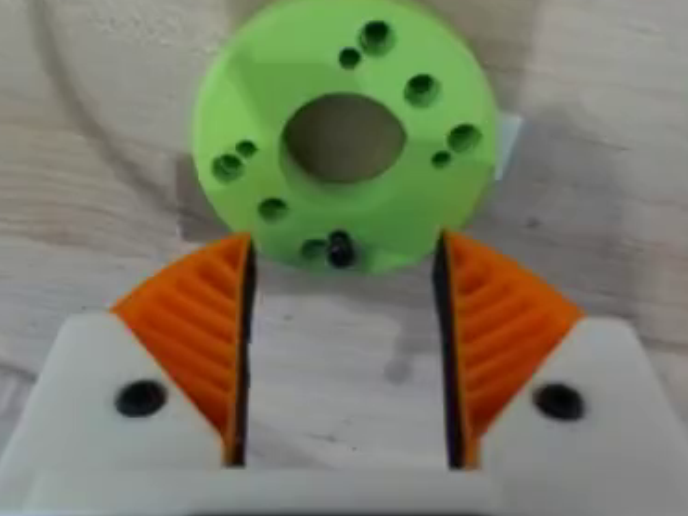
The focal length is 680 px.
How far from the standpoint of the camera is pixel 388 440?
0.947ft

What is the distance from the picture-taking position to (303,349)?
26.1cm

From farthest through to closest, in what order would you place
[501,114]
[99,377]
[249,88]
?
[501,114] → [249,88] → [99,377]

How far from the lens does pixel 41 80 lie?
0.20 meters

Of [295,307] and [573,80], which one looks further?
[295,307]

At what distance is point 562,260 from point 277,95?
0.386ft

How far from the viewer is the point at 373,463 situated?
0.30 m

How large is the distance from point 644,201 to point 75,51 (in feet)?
0.61

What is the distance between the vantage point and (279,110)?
0.612 feet

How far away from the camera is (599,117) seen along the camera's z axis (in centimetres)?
20.8

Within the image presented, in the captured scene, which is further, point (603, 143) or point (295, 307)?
point (295, 307)

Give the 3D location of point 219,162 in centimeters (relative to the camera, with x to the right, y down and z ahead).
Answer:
(-3.7, -2.9, 20.0)

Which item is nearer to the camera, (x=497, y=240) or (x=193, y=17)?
(x=193, y=17)

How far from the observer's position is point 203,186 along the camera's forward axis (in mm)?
201

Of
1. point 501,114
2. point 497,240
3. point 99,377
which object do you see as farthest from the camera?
point 497,240

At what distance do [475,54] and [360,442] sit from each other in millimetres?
168

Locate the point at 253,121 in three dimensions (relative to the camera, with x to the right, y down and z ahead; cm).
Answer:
(-2.6, -3.8, 18.8)

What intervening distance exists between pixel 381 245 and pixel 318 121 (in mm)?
43

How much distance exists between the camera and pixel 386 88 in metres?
0.18

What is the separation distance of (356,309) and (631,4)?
0.436 ft

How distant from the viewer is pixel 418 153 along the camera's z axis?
0.634 ft

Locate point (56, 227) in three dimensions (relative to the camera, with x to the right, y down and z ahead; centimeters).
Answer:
(-9.9, -1.1, 23.2)

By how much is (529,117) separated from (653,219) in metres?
0.06
